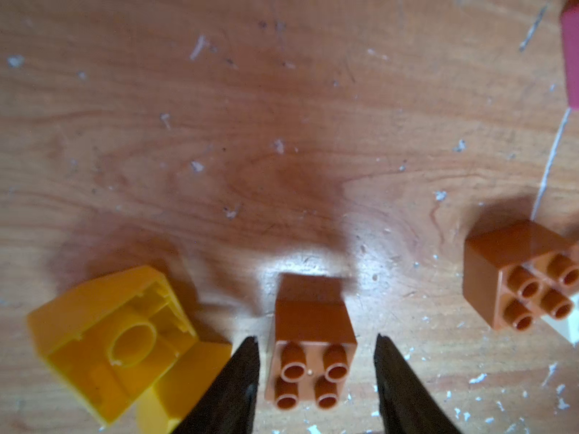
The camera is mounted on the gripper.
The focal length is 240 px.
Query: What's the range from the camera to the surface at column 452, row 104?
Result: 3.0 inches
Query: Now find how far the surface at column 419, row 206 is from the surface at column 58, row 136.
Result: 4.7 inches
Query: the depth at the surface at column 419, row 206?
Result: 3.6 inches
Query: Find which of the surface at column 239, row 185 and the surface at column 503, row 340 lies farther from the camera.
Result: the surface at column 503, row 340
